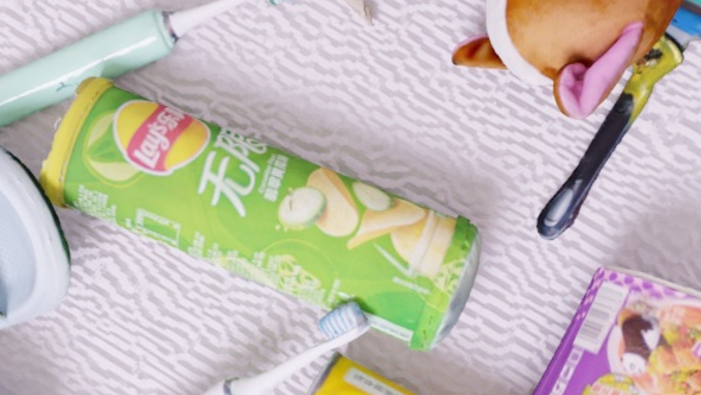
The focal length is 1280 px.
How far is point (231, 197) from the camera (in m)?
0.616
